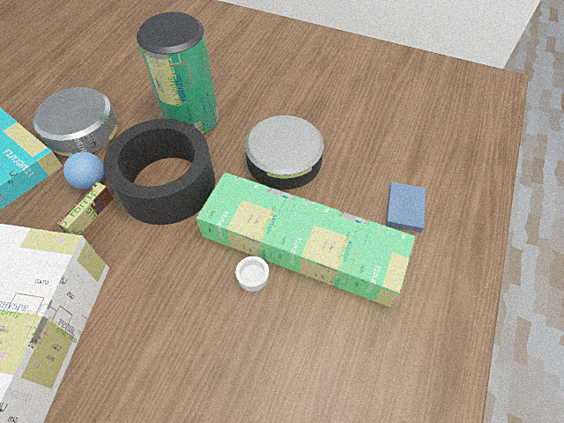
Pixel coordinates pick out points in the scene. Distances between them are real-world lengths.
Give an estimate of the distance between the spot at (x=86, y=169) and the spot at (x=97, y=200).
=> 33 millimetres
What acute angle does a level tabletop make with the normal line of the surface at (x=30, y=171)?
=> 1 deg
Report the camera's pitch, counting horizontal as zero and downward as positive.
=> 57 deg
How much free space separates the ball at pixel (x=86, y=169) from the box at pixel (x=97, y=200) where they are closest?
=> 3 millimetres
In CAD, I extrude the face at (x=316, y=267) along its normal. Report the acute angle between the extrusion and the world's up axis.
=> 89 deg
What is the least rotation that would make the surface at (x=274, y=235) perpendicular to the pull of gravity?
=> 0 deg
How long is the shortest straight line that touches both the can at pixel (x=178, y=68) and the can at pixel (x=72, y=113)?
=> 55 millimetres
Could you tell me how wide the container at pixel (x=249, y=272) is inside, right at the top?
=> 24 millimetres
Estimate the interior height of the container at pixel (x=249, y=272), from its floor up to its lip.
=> 10 millimetres
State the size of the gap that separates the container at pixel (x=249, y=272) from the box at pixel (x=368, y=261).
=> 5 millimetres
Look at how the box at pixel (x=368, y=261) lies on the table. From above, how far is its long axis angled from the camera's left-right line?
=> 22 deg
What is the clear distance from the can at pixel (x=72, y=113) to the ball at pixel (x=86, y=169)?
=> 19 millimetres
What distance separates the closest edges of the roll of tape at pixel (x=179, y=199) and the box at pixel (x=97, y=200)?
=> 6 millimetres
